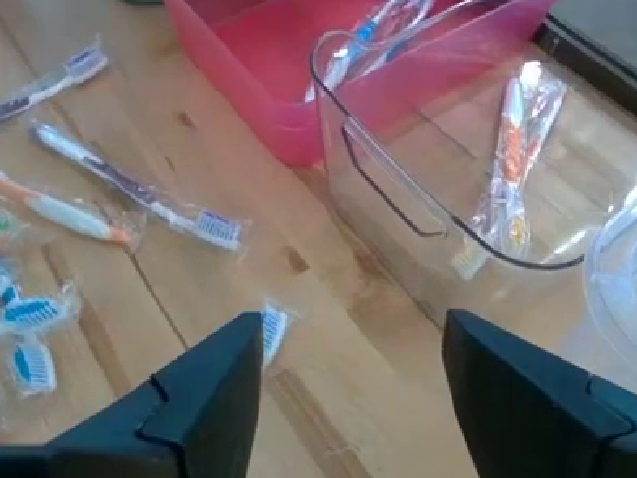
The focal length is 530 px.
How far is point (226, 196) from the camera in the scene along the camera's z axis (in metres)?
0.35

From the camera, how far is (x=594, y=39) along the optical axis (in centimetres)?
40.9

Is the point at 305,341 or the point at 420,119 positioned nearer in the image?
the point at 305,341

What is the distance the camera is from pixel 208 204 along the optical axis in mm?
348

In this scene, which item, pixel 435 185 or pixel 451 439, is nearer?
pixel 451 439

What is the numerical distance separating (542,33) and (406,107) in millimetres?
141

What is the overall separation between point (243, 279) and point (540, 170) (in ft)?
0.71

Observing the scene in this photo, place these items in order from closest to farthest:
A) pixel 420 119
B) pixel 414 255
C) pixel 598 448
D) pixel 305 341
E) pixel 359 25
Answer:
pixel 598 448
pixel 305 341
pixel 414 255
pixel 420 119
pixel 359 25

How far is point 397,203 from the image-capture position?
25.6 centimetres

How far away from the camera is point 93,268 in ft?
1.05

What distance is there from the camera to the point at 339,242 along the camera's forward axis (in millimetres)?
334

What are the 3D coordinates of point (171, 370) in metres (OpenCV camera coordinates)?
(-0.022, 0.019, 0.077)

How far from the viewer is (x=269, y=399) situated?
0.924 feet

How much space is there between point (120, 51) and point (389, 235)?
0.881 feet

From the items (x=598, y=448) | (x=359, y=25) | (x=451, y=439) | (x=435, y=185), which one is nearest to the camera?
(x=598, y=448)

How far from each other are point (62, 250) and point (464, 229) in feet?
0.81

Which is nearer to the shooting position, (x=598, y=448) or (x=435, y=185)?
(x=598, y=448)

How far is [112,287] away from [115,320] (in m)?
0.02

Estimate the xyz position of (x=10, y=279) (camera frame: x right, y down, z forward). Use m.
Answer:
(-0.183, 0.024, 0.312)

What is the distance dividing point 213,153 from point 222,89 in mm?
53

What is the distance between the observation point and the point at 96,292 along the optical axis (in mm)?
312

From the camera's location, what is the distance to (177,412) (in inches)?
2.54

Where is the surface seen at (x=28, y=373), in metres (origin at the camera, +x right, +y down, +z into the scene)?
(-0.151, 0.070, 0.272)
